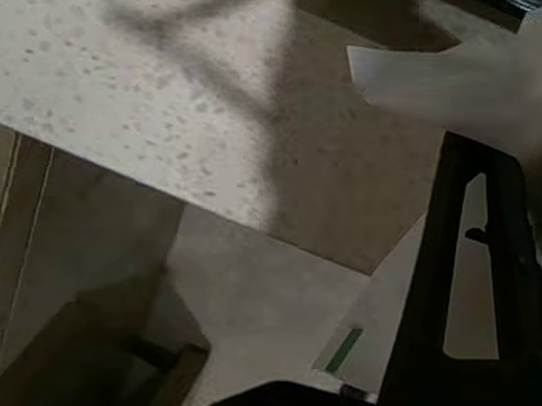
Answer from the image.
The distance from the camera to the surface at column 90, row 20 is 30 cm.
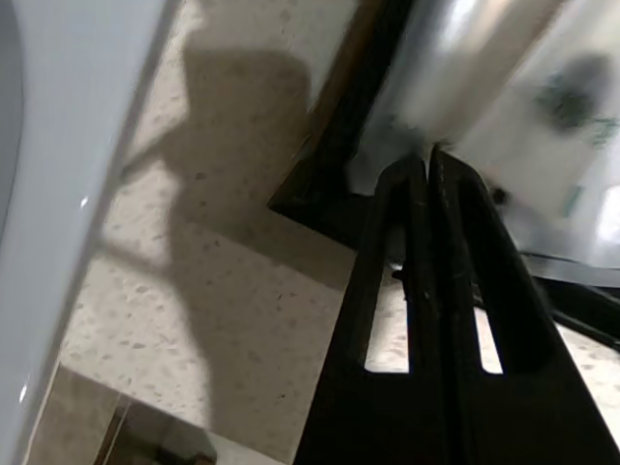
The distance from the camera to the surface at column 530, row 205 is 19 cm.
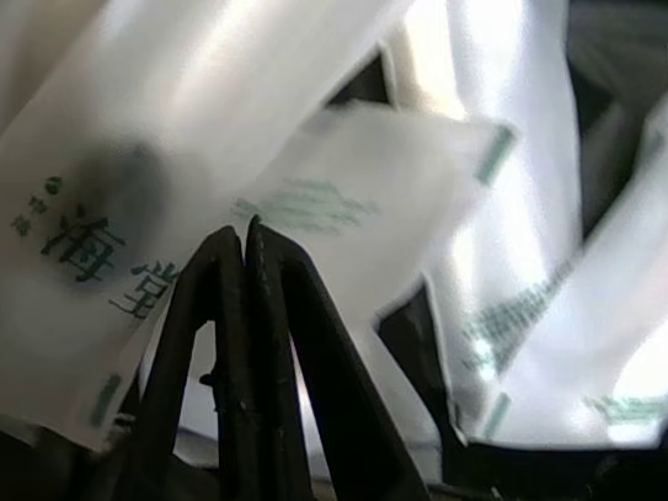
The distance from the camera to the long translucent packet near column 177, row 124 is 13 cm.
